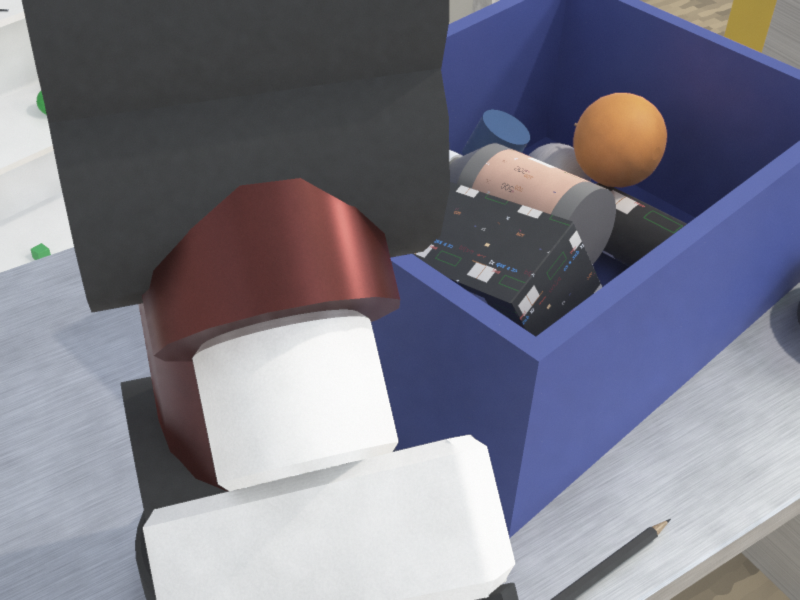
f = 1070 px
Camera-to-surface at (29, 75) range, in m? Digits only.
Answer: 2.210
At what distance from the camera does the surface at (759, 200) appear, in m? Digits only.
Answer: 0.726
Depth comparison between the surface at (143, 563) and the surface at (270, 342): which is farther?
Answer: surface at (143, 563)
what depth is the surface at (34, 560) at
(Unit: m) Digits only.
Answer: 0.686
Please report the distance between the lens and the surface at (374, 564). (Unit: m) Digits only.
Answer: 0.307
